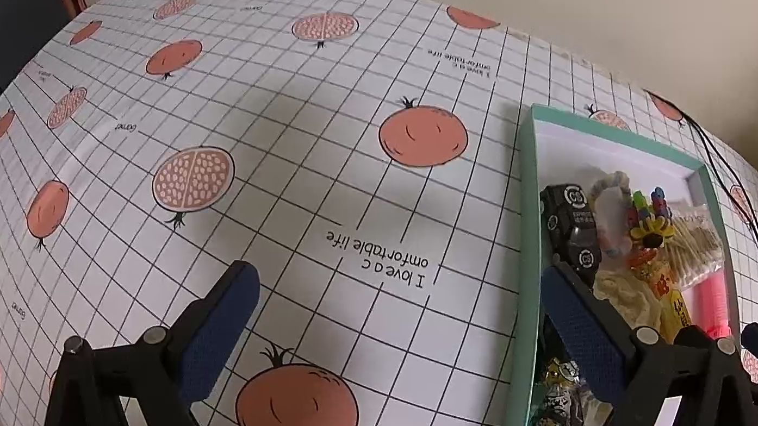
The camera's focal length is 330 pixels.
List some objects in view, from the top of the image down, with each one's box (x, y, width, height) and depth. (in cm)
- black toy car: [540, 184, 61, 103], 19.3 cm
- beige scrunchie: [593, 269, 68, 63], 16.3 cm

